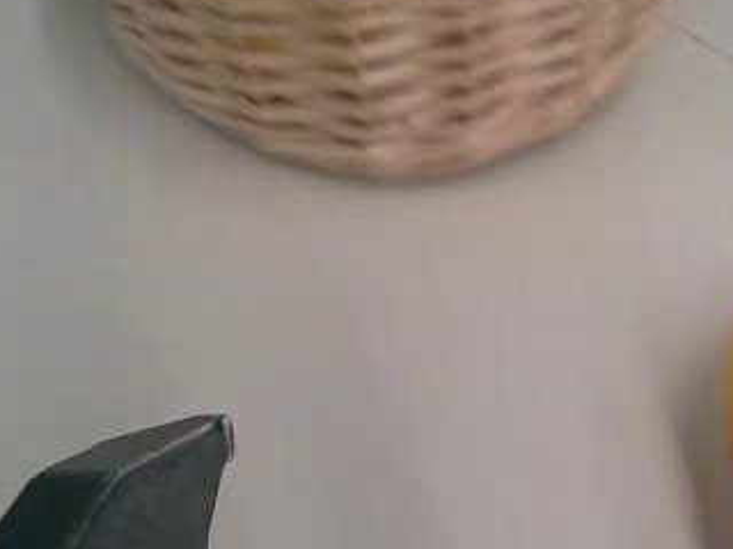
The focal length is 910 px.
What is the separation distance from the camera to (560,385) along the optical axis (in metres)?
0.249

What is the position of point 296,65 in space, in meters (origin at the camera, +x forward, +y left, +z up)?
(0.257, 0.018, 0.056)

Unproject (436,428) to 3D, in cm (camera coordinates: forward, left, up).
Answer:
(24.3, -1.9, -4.2)

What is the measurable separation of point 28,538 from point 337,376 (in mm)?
189

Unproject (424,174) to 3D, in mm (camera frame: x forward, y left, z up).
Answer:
(290, -19, 31)

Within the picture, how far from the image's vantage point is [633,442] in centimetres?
23.5

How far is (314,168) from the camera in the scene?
30.9 centimetres

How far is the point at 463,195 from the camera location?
299 mm

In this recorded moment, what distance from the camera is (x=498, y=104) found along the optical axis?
272 millimetres

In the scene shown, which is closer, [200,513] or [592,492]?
[200,513]

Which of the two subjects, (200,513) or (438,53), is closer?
(200,513)

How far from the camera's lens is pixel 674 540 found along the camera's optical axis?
0.708 feet

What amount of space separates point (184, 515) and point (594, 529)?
15.7 cm

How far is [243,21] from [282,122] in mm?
32

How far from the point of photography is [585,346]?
10.14 inches

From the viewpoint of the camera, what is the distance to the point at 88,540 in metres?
0.069

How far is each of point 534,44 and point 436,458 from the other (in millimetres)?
120

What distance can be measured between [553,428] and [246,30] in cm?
13.5

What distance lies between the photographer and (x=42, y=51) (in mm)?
356

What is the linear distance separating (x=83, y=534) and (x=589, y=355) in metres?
0.205
